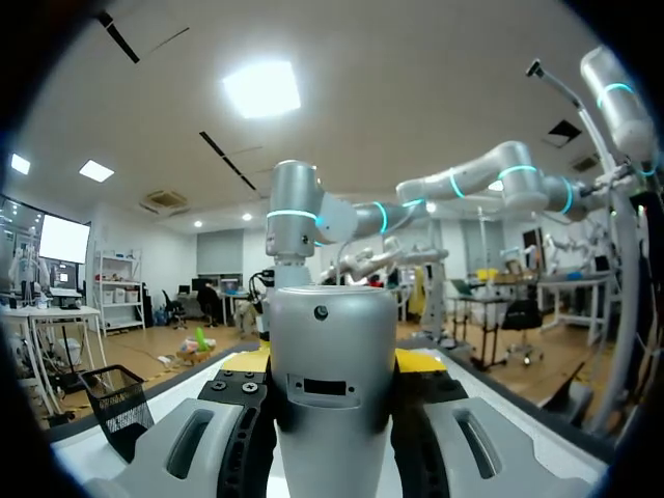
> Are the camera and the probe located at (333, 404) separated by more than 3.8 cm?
Yes.
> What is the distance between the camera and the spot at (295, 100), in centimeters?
Close to 161.5 cm.
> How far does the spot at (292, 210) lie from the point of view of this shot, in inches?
That's 15.2 in.
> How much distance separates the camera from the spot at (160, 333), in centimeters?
Estimated at 297.3 cm.
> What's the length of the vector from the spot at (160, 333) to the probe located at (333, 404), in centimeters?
Approximately 465.0 cm.
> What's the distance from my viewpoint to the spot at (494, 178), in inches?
The camera is 18.5 in from the spot at (494, 178).
